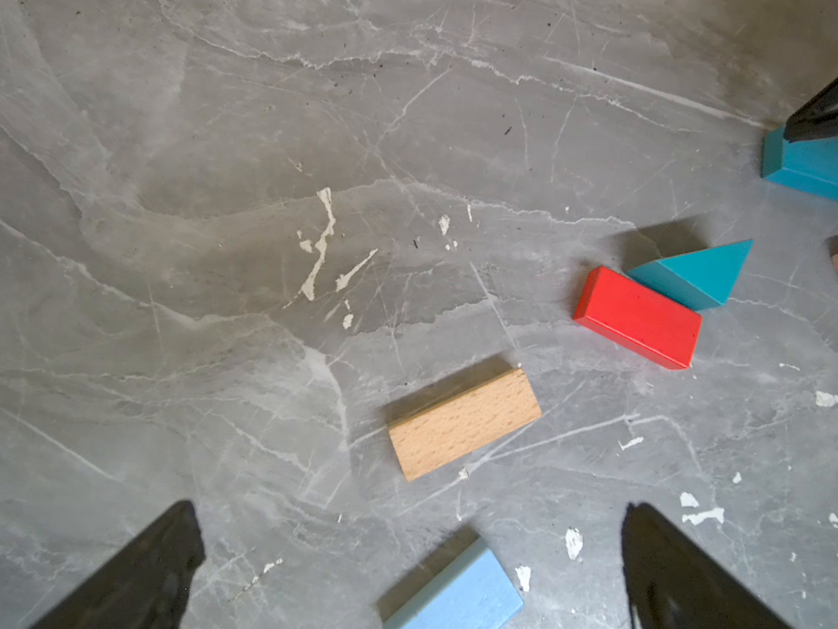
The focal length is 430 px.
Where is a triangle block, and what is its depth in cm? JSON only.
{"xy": [693, 278], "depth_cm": 21.6}
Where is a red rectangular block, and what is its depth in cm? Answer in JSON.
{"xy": [629, 313], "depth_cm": 22.5}
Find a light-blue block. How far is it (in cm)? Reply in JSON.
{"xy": [467, 603], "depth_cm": 19.2}
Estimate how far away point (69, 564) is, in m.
0.20
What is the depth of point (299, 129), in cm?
24.8
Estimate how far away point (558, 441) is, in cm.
22.3
